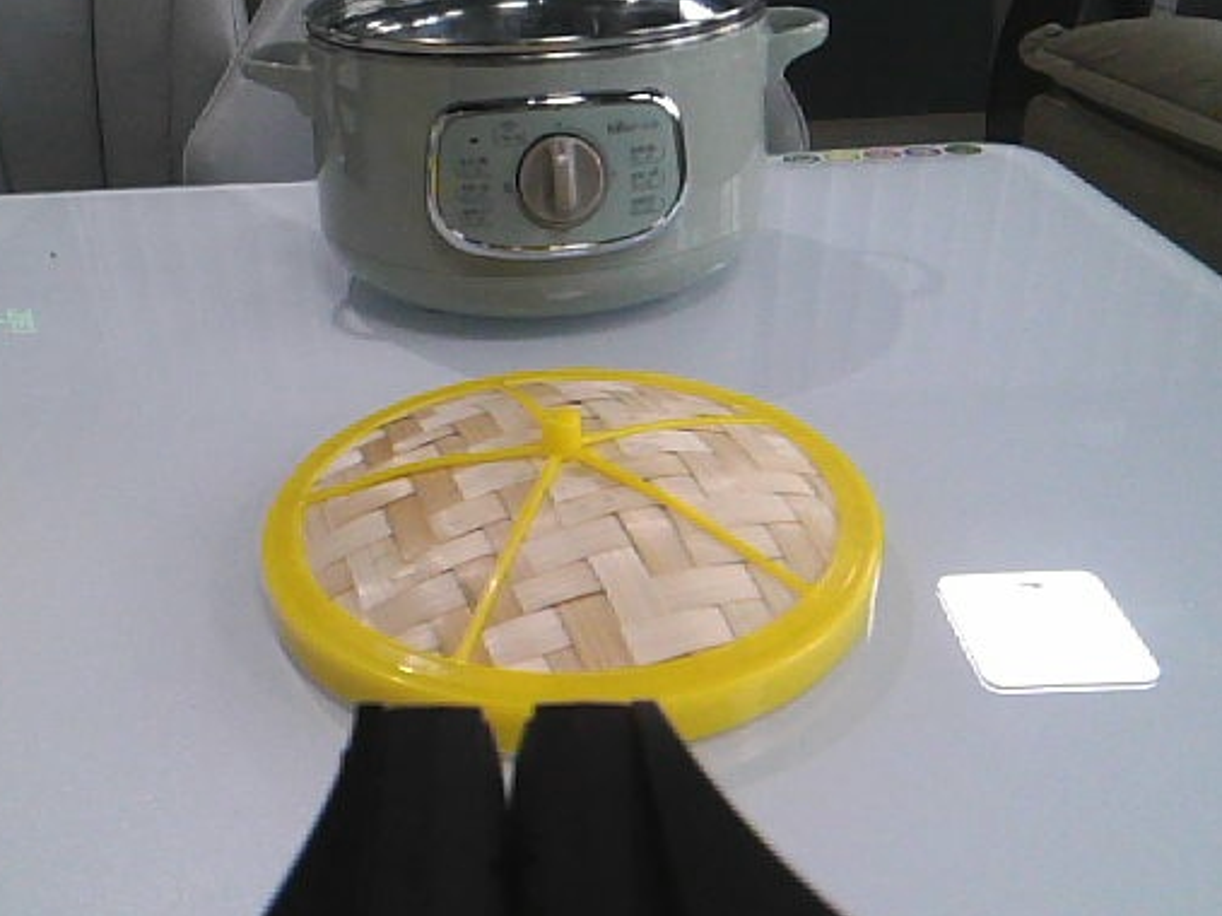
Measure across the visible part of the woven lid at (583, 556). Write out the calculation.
Real span ≈ 21.0 cm
Edge pixels: (263, 573), (882, 541)
Apparent span = √((882 - 263)² + (573 - 541)²) = 620 px
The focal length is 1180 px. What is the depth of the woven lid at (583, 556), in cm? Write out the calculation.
Depth = focal length × real span / apparent span = 1180 × 21.0 / 620 = 40.0 cm
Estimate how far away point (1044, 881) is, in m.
0.301
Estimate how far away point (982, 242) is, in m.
0.689
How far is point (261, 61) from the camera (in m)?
0.630
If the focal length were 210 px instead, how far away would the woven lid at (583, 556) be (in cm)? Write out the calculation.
Depth = focal length × real span / apparent span = 210 × 21.0 / 620 = 7.1 cm
